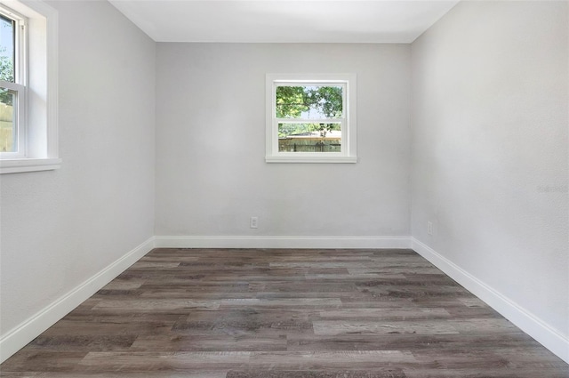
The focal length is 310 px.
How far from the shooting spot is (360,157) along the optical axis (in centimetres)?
371

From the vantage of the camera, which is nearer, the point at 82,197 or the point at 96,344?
the point at 96,344

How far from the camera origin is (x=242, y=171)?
3711mm

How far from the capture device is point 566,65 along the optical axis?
1.70m

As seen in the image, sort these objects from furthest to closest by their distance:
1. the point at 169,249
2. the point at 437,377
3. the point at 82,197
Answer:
the point at 169,249, the point at 82,197, the point at 437,377

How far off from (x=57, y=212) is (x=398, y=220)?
3.36 metres

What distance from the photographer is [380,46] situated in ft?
12.0

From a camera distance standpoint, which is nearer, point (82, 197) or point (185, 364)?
point (185, 364)

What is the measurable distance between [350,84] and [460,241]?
6.81 ft

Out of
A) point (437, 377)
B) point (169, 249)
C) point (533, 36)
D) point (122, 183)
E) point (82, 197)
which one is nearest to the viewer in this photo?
point (437, 377)

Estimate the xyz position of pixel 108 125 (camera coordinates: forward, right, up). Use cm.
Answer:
(271, -154, 55)

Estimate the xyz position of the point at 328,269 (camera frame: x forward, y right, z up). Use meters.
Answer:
(3.04, 0.43, -0.79)

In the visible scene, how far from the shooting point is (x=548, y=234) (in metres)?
1.82

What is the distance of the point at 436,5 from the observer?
278 cm

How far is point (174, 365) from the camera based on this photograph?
1621mm

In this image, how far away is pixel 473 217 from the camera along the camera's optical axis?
253 centimetres

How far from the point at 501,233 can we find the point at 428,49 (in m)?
2.08

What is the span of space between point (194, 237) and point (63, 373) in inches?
87.6

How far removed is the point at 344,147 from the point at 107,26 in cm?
266

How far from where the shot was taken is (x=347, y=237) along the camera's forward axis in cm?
377

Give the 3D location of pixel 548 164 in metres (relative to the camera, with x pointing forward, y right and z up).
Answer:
(1.81, 1.54, 0.14)

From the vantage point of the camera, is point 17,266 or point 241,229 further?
point 241,229

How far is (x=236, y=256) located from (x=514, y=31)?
3.07m
